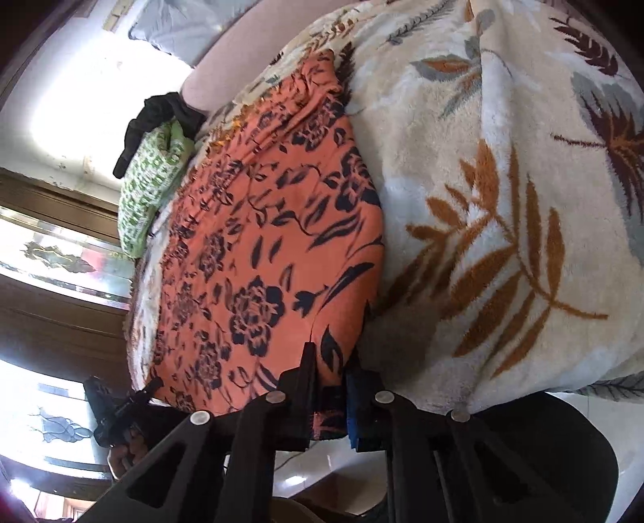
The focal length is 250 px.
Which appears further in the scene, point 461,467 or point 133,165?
point 133,165

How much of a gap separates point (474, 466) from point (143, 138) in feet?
3.29

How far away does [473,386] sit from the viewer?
0.343 ft

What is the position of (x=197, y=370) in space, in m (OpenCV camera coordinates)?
(-0.167, 0.112, 0.273)

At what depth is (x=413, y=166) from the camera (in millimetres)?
145

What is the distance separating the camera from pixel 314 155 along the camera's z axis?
0.704ft

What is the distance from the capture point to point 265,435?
0.201 ft

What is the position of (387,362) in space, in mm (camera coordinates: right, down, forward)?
(35, 45, 134)

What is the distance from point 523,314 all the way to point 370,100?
0.743ft

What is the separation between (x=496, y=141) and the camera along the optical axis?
93 mm

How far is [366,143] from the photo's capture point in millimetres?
179

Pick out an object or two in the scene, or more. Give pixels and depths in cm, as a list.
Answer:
- blanket (502,200): 9.2 cm

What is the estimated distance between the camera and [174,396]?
31.5cm

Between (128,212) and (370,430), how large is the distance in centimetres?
92.4

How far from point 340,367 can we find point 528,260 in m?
0.11

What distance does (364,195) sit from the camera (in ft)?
0.52

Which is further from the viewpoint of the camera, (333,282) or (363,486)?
(363,486)

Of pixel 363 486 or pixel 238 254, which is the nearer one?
pixel 238 254
